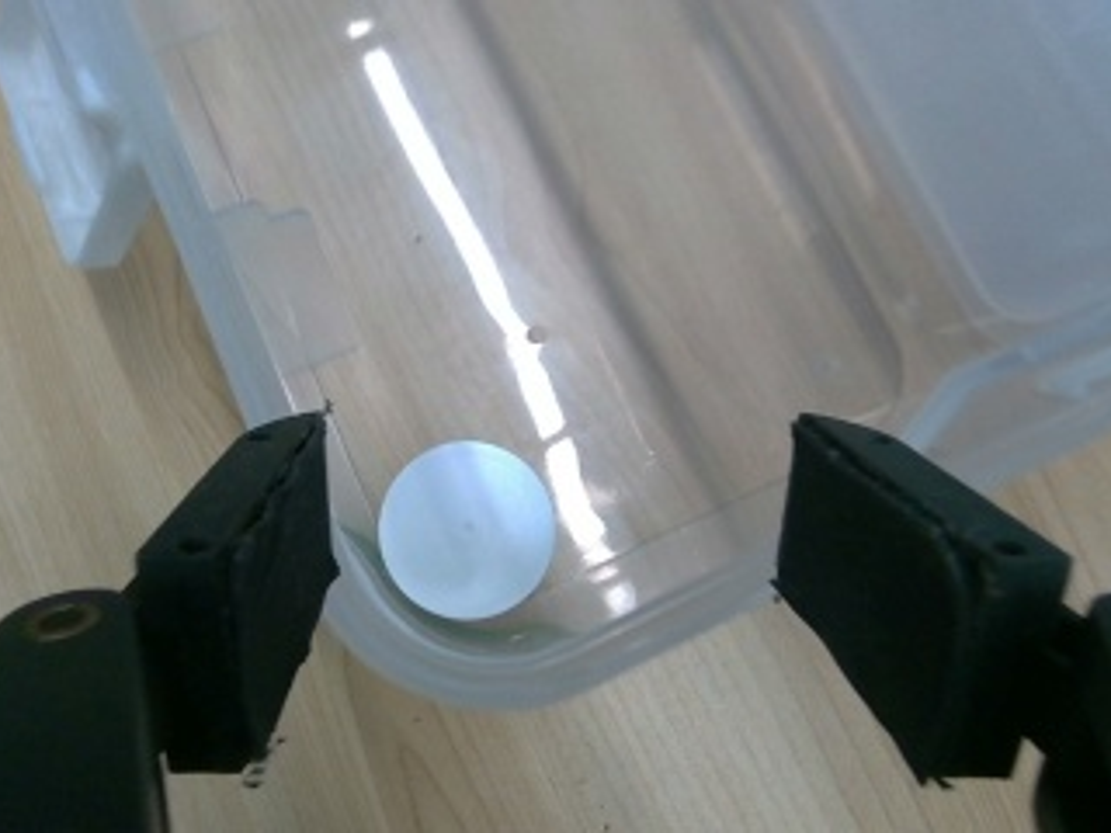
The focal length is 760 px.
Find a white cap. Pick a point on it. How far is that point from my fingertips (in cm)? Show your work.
Where the fingertips would meet: at (551, 459), depth ≈ 11.2 cm
White cap: at (470, 529), depth ≈ 21.7 cm
Ahead = object depth − fingertip depth = 21.7 − 11.2 = 10.5 cm
Right of the fingertips ≈ -1.5 cm
Down from the fingertips ≈ 2.6 cm
Straight-line distance = √(ahead² + right² + down²) = √(10.5² + (-1.5)² + 2.6²) = 10.9 cm
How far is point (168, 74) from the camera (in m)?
0.246
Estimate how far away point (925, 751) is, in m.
0.072
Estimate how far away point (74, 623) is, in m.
0.065
